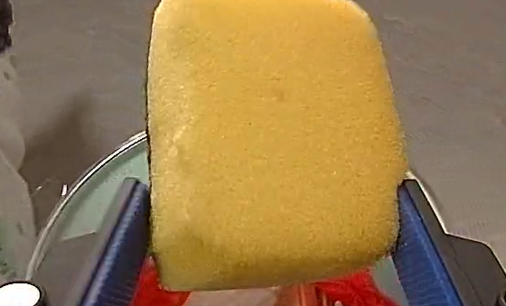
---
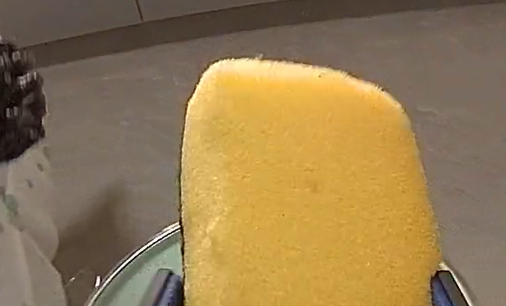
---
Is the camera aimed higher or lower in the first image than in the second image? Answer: lower
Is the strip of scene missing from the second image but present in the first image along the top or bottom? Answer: bottom
